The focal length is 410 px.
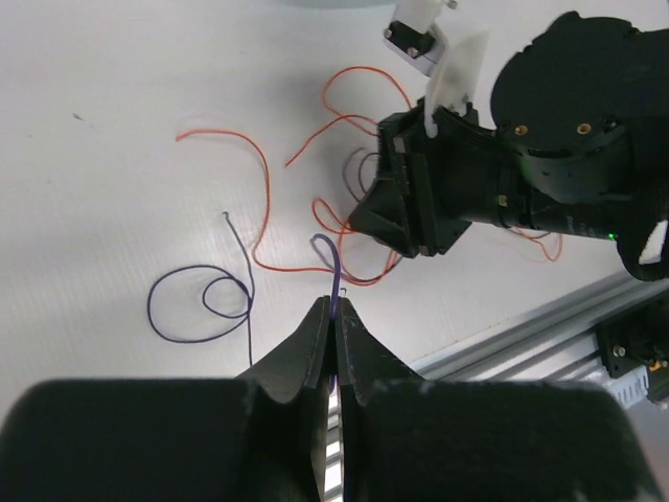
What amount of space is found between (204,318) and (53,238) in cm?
12.0

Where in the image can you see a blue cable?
[336, 274]

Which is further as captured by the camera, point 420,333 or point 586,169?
point 420,333

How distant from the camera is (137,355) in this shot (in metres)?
0.314

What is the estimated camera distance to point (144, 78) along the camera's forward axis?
31.2 centimetres

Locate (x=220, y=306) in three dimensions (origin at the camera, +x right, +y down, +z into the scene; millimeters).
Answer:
(-83, 39, 333)

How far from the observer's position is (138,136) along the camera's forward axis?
311mm

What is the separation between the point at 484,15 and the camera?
41.8 centimetres

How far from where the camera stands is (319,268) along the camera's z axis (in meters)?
0.362

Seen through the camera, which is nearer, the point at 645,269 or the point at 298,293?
the point at 645,269

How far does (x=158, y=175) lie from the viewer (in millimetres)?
316

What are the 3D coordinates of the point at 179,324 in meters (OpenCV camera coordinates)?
(-0.112, 0.052, 0.323)

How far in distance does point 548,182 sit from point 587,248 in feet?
1.252

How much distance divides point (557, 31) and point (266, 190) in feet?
0.775

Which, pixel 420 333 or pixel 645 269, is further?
pixel 420 333

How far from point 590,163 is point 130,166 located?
11.57 inches

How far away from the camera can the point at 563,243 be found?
462mm

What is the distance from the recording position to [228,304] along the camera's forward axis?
335 millimetres
